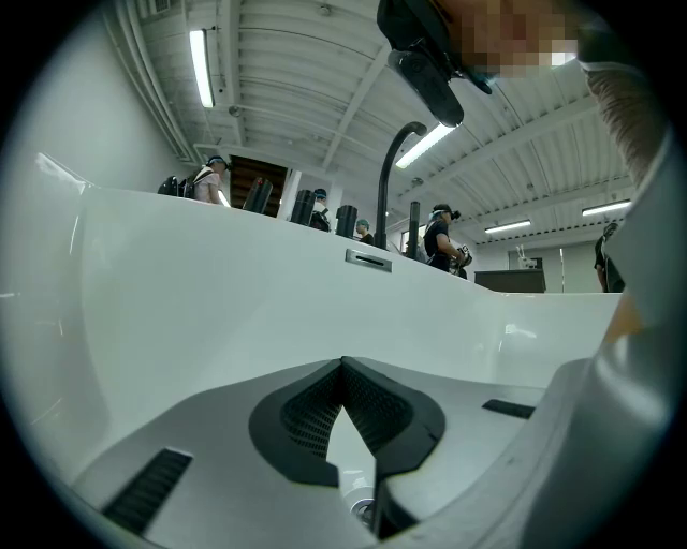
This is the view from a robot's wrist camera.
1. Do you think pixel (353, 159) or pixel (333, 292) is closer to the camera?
pixel (333, 292)
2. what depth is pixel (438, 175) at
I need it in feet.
7.9
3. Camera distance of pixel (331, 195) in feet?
9.5
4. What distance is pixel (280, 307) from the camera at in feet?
0.8
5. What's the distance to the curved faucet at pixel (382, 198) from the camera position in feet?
1.3
